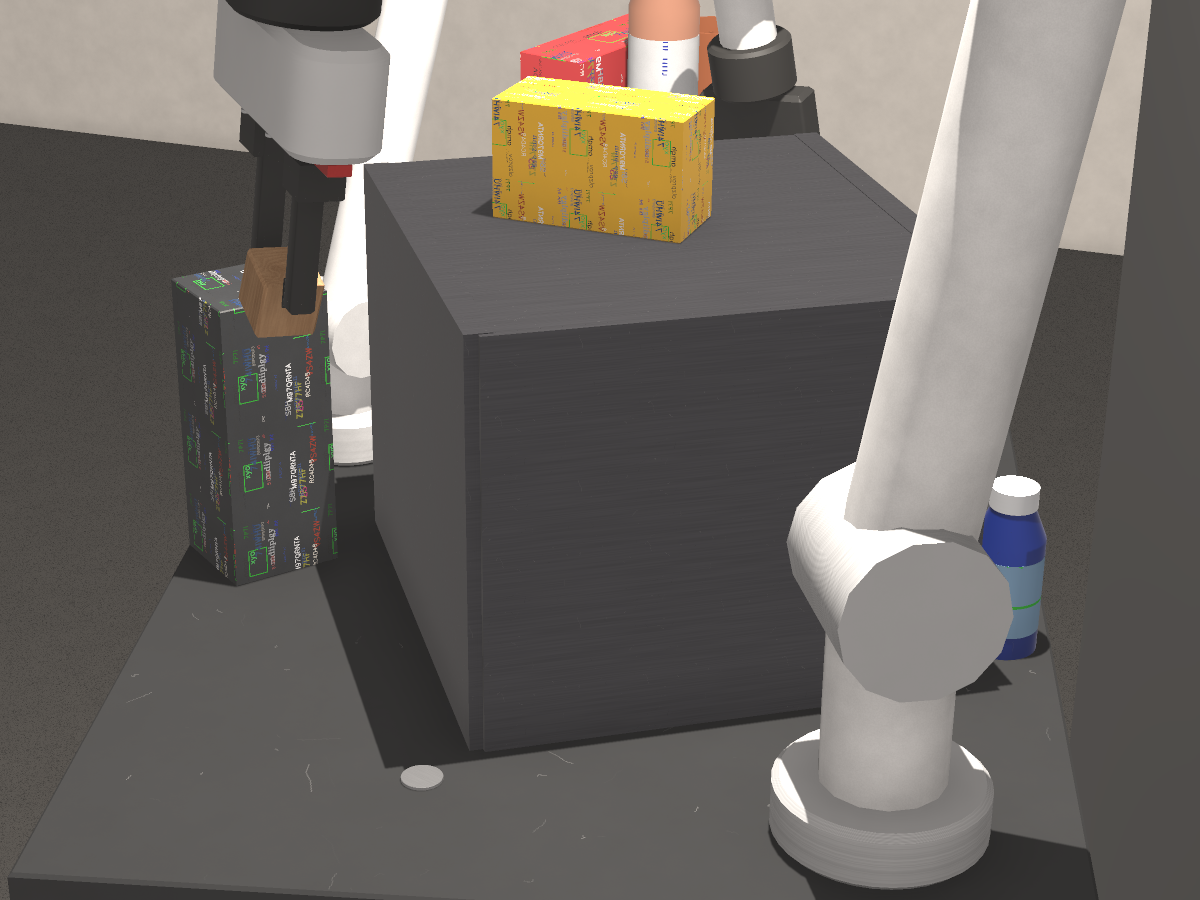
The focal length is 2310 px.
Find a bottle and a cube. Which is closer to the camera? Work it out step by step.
Bottle: pixel (1017, 556), depth ≈ 140.9 cm
Cube: pixel (269, 295), depth ≈ 105.5 cm
Depths: 105.5 < 140.9
Answer: cube
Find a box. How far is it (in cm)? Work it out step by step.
Location: (253, 433)
Edge pixels: (182, 429), (331, 418)
Apparent size = √((331 − 182)² + (429 − 418)²) = 149 px
Physical size ≈ 10.1 cm
Depth = focal length × physical size ÷ apparent size = 2310 × 10.1 ÷ 149 = 156.6 cm
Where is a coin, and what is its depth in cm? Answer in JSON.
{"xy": [422, 777], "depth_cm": 130.6}
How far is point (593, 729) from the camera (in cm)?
134.8
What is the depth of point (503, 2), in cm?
502.1
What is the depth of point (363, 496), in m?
1.64
